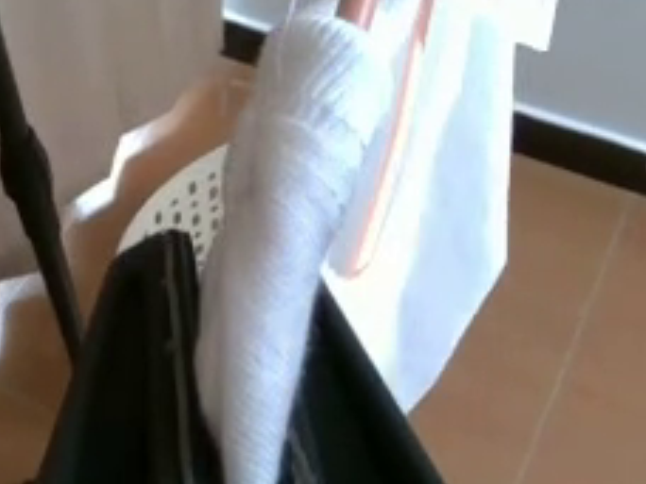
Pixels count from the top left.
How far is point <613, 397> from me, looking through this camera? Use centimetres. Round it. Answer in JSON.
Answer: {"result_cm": 137}
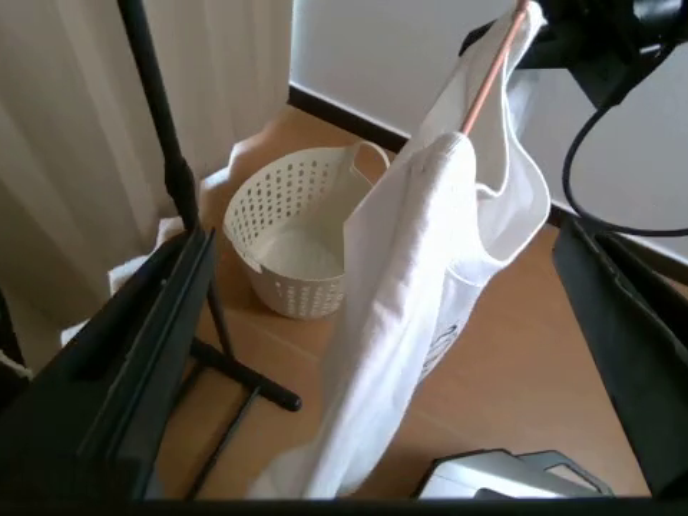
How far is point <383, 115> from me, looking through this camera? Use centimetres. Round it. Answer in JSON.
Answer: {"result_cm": 151}
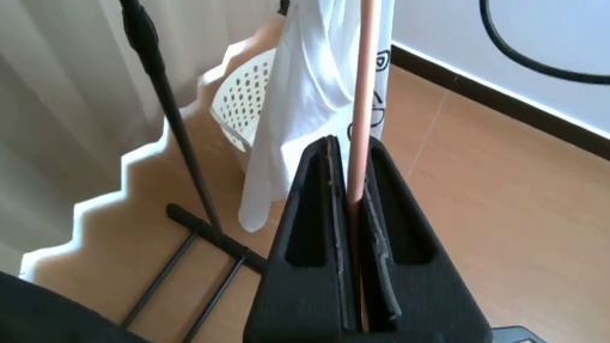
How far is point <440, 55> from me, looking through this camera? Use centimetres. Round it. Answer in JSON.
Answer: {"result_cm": 134}
